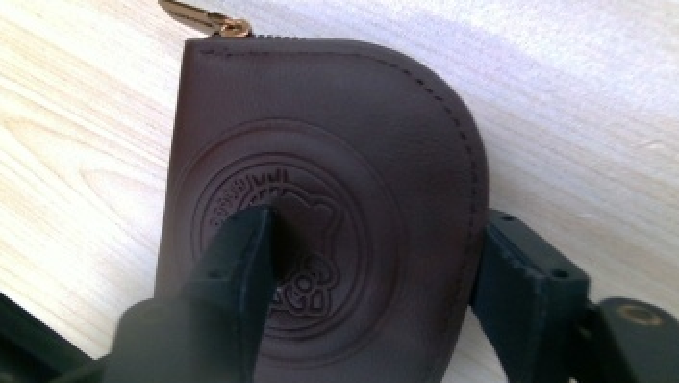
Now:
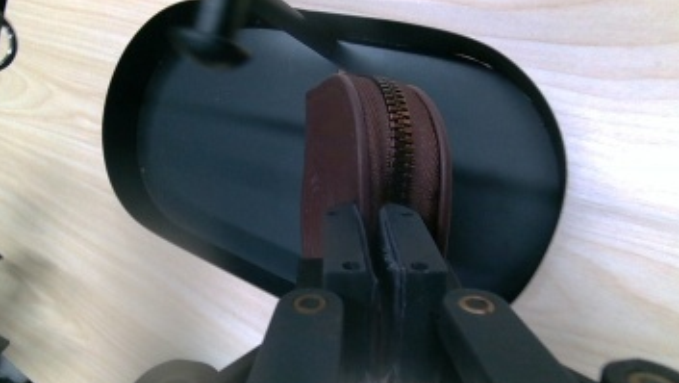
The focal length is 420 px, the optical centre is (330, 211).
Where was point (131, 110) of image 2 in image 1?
out of view
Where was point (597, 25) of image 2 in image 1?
out of view
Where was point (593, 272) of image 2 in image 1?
out of view
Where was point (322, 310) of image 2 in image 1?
on the gripper
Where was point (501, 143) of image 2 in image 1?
out of view
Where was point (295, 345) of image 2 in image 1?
on the gripper
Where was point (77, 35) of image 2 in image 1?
out of view
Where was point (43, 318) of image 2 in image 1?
out of view
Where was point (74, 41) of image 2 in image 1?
out of view
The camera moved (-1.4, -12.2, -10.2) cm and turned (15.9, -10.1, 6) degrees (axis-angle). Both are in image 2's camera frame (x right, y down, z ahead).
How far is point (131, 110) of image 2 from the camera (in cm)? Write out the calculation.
In image 1: out of view, so can't triangulate
Estimated depth ≈ 31.1 cm
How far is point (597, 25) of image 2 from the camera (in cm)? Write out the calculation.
In image 1: out of view, so can't triangulate
Estimated depth ≈ 18.8 cm
